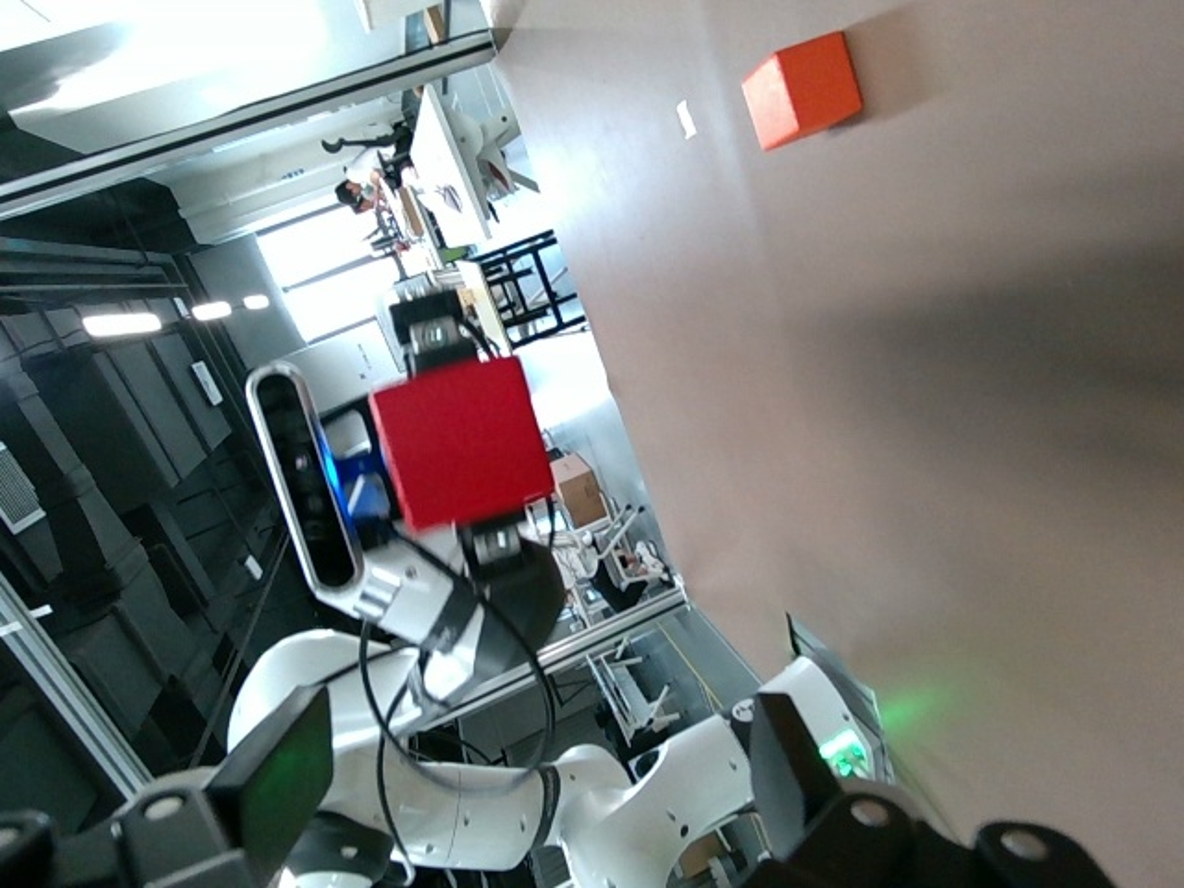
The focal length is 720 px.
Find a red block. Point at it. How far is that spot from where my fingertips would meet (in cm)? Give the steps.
Where the fingertips would meet: at (549, 707), depth ≈ 16.4 cm
Red block: at (803, 87), depth ≈ 43.4 cm
Ahead = object depth − fingertip depth = 43.4 − 16.4 = 27.0 cm
Right of the fingertips ≈ 13.7 cm
Down from the fingertips ≈ -27.9 cm
Distance = √(ahead² + right² + down²) = √(27.0² + 13.7² + (-27.9)²) = 41.2 cm
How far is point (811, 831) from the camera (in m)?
0.10
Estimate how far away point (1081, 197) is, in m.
0.33
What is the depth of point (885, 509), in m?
0.61
